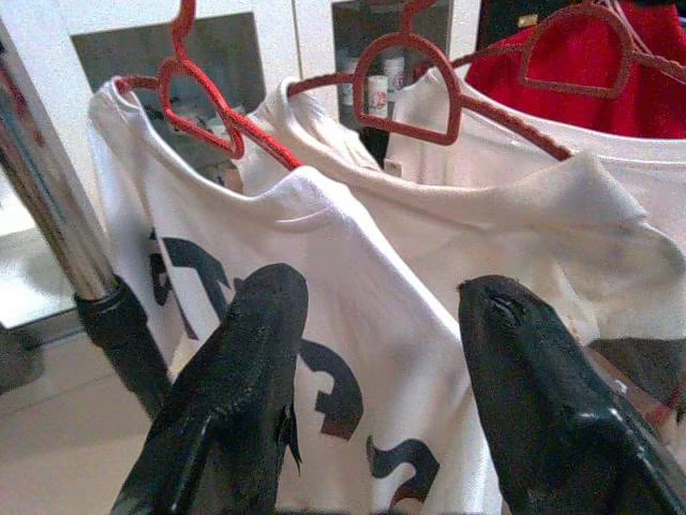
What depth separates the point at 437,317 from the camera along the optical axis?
182 mm

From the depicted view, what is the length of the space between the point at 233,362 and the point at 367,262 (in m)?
0.140

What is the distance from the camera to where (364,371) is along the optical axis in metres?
0.238

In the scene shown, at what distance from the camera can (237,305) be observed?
7.9cm

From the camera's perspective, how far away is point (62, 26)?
0.515 metres

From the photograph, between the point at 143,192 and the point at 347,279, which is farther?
the point at 143,192

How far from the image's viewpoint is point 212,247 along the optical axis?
296 mm

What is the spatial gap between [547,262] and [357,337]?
0.106 m

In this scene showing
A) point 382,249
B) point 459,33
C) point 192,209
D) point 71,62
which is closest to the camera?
point 382,249

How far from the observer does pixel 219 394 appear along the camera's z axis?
2.40 inches

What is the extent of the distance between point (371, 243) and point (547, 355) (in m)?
0.134

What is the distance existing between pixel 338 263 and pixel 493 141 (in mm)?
209

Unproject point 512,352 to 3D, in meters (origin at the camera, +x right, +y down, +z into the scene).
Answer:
(0.028, 0.016, 0.073)

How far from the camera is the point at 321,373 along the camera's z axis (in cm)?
26.8

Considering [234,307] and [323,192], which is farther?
[323,192]

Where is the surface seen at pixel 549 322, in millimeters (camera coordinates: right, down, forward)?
(34, 11, 74)

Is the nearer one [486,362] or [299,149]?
[486,362]

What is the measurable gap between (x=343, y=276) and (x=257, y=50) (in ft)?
1.926

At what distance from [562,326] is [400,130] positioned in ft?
0.752

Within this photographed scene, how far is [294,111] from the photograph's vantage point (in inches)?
12.28

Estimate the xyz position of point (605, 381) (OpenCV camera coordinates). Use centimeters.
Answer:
(3.8, 1.8, 6.3)

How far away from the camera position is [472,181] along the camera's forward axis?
38.4 cm

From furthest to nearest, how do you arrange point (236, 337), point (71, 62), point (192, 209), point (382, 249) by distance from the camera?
1. point (71, 62)
2. point (192, 209)
3. point (382, 249)
4. point (236, 337)
